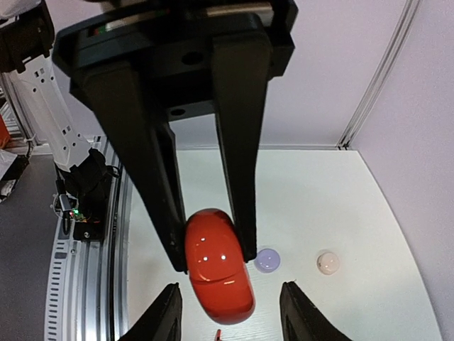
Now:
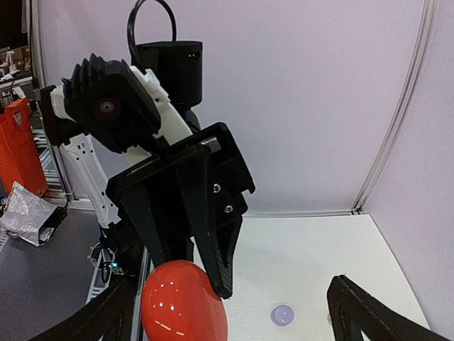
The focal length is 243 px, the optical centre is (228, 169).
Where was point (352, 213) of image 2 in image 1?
[339, 148]
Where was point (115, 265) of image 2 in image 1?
[76, 212]
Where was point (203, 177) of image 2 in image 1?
moved
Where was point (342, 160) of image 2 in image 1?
[329, 89]
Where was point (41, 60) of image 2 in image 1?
out of view
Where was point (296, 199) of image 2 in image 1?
[279, 131]
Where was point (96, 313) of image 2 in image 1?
on the gripper
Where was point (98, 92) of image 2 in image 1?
moved
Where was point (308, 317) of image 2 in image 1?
[295, 262]
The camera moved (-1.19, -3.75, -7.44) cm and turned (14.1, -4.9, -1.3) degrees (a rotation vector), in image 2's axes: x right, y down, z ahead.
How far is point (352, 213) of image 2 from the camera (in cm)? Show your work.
In image 1: (339, 148)
Lens distortion: too large to triangulate
Depth ≈ 81.6 cm
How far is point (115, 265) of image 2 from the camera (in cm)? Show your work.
In image 1: (76, 212)
Lens distortion: too large to triangulate
Depth ≈ 47.2 cm
